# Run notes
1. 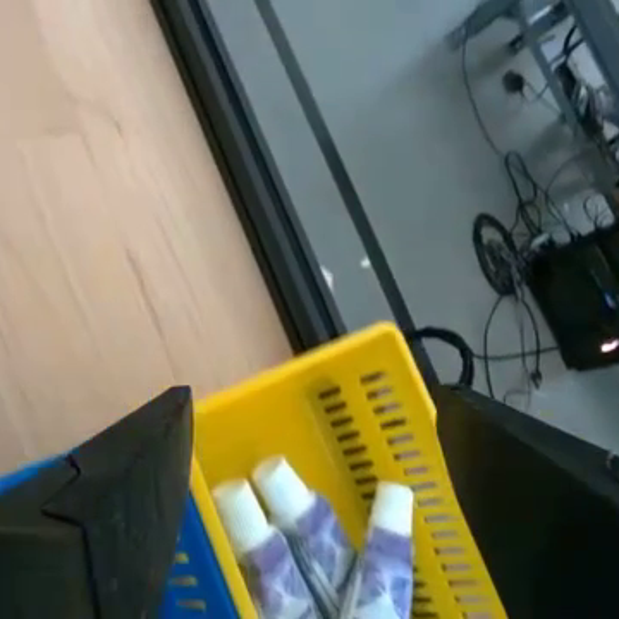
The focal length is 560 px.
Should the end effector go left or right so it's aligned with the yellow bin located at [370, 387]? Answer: right
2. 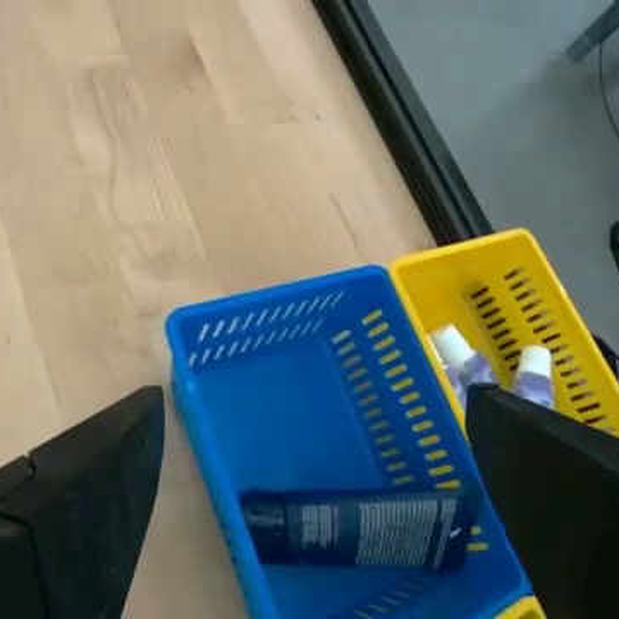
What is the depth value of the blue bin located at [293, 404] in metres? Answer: 0.28
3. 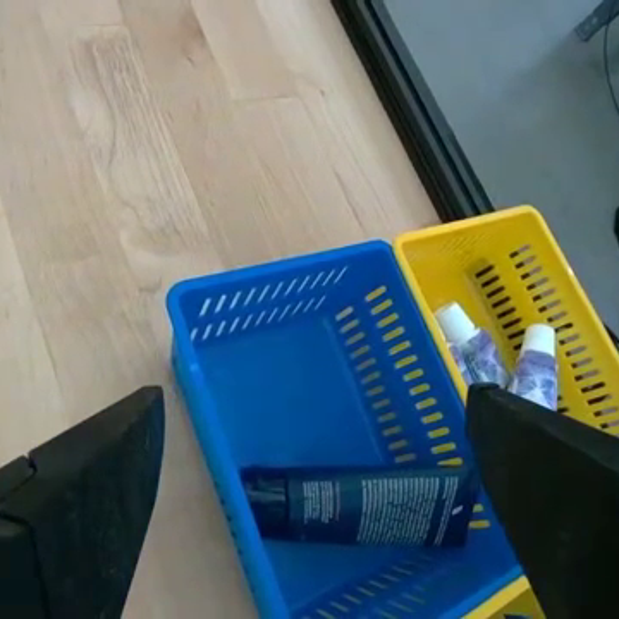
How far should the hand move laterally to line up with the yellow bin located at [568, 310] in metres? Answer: right 0.16
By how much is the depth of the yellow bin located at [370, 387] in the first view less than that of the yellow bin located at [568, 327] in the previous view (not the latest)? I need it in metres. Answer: 0.07
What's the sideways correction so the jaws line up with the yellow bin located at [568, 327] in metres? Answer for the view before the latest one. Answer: right 0.16
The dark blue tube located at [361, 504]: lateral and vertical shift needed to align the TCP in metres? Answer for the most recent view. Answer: right 0.03 and down 0.09
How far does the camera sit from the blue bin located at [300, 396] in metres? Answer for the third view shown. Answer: 0.27
